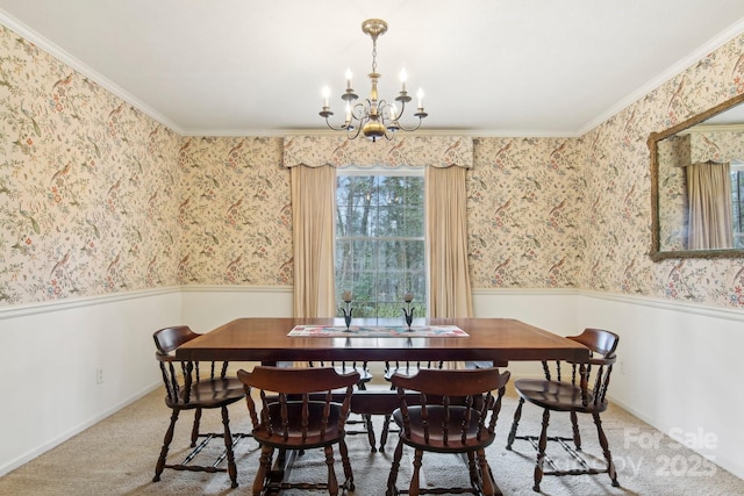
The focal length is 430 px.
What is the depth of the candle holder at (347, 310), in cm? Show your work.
Opposite edges: (347, 290), (347, 331)
True size ≈ 25.5 cm
Size in pixels = 331 − 290 = 41 px
Depth = focal length × true size ÷ size in pixels = 430 × 25.5 ÷ 41 = 267.4 cm
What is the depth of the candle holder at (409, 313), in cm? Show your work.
Opposite edges: (408, 292), (408, 330)
True size ≈ 23.6 cm
Size in pixels = 330 − 292 = 38 px
Depth = focal length × true size ÷ size in pixels = 430 × 23.6 ÷ 38 = 267.1 cm
